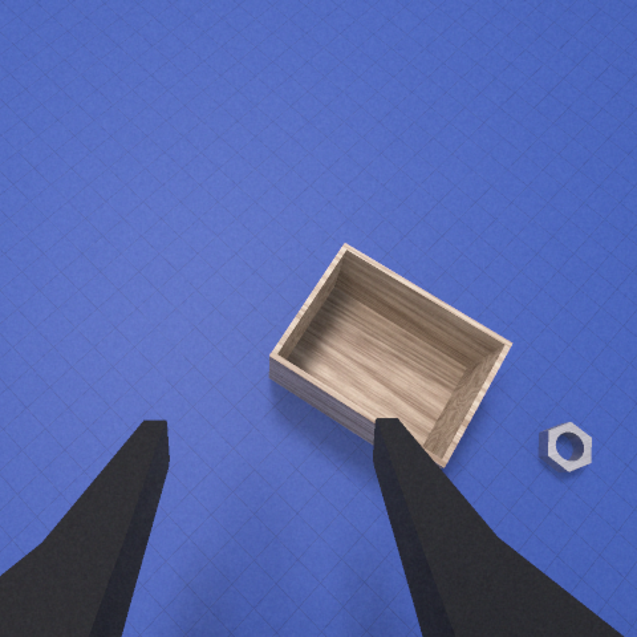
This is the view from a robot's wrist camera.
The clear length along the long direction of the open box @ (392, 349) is 0.061 metres.
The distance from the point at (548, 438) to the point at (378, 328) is 0.075 metres.
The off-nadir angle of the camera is 17 deg.
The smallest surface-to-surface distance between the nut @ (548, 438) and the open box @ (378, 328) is 0.034 metres.
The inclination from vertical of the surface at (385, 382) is 90 deg.
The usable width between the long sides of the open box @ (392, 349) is 0.044 metres.
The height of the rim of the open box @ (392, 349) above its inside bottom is 0.039 metres.
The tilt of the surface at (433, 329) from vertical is 0 deg.
